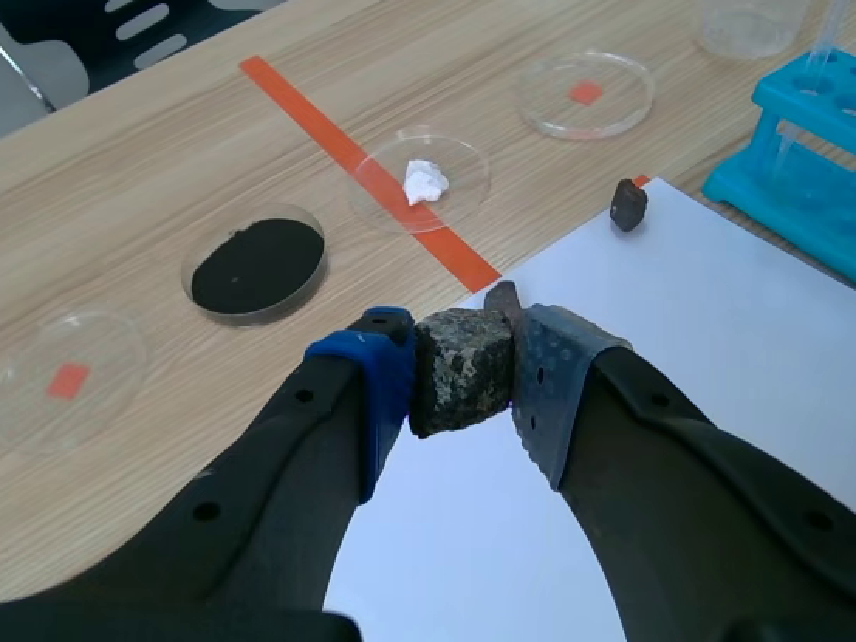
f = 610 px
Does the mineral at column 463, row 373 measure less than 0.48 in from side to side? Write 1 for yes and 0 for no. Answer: 0
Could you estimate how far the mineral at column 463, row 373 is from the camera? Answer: Looks like 138 mm.
